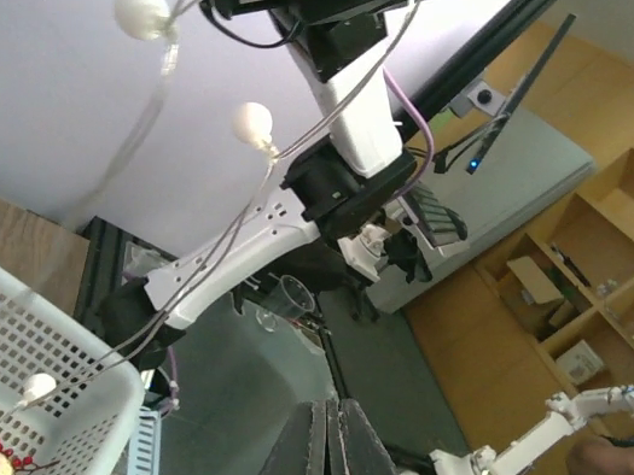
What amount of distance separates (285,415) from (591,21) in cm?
381.8

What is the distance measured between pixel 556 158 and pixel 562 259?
0.712 metres

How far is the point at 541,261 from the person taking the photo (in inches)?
133.32

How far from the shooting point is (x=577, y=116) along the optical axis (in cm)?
340.7

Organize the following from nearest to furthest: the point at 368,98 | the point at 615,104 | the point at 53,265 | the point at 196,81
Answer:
1. the point at 368,98
2. the point at 53,265
3. the point at 196,81
4. the point at 615,104

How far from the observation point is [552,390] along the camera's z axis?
9.884ft

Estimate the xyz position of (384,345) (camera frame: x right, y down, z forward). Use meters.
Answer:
(0.485, 0.778, 3.372)

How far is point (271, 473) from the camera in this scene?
6.3 centimetres

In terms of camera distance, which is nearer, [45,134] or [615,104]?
[45,134]

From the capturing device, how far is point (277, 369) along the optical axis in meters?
0.869

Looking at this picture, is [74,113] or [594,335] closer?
[74,113]

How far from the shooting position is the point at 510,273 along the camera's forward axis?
3478 mm

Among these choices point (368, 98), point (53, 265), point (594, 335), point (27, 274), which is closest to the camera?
point (368, 98)

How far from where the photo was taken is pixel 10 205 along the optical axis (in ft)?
2.237

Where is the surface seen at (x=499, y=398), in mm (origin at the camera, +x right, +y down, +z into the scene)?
(1258, 1112, 3195)

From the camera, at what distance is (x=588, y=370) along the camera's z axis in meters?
2.947

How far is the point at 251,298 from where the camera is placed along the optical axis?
37.94 inches

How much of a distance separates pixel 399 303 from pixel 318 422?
3.813m

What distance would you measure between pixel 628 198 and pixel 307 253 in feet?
9.748

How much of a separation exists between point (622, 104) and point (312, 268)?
124.94 inches

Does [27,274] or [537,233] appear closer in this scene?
[27,274]

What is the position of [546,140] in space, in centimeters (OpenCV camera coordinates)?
(165.0, -69.8, 339.5)

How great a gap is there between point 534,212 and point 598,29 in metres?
1.408
